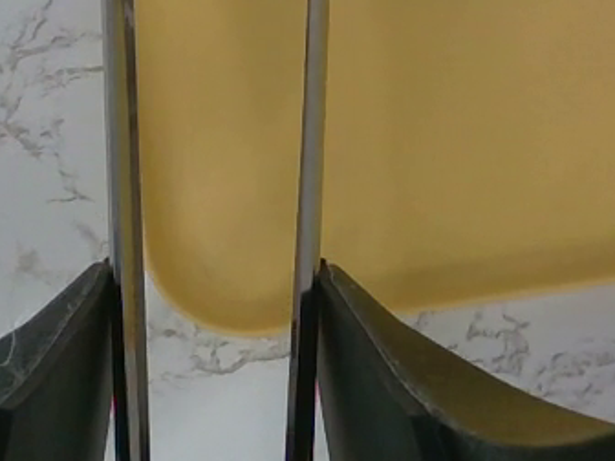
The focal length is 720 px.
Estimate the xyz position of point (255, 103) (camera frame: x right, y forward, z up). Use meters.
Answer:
(-0.018, 0.240, 0.043)

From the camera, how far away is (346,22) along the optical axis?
237 millimetres

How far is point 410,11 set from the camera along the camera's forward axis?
0.773 feet

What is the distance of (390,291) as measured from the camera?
0.234 m

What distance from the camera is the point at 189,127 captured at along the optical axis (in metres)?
0.241

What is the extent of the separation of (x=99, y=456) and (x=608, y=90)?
0.187 m

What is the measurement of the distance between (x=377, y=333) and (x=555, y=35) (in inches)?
6.35

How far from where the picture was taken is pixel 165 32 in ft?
0.795

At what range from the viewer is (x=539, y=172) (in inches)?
9.12

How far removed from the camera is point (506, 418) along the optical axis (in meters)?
0.077

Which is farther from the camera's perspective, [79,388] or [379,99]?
[379,99]

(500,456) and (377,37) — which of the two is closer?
(500,456)

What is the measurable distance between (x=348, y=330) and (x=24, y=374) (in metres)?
0.049

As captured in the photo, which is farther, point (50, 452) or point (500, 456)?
point (50, 452)

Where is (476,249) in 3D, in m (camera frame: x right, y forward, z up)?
(0.052, 0.233, -0.006)

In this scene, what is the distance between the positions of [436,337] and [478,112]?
73 millimetres

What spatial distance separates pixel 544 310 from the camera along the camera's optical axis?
0.233 metres

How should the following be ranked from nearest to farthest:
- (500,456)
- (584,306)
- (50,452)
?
(500,456), (50,452), (584,306)

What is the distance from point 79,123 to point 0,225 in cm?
4.7

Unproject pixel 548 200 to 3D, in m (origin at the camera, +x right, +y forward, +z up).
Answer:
(0.074, 0.231, 0.010)

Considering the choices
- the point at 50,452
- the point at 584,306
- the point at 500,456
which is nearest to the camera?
the point at 500,456

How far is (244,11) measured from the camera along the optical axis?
0.240 meters
